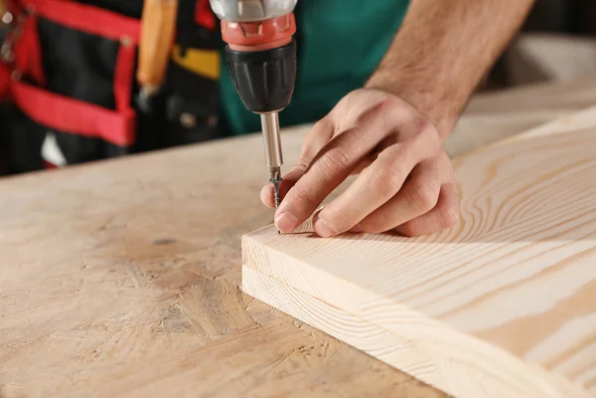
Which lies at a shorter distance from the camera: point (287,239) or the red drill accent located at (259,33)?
the red drill accent located at (259,33)
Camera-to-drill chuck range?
24.2 inches
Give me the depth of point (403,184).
27.2 inches
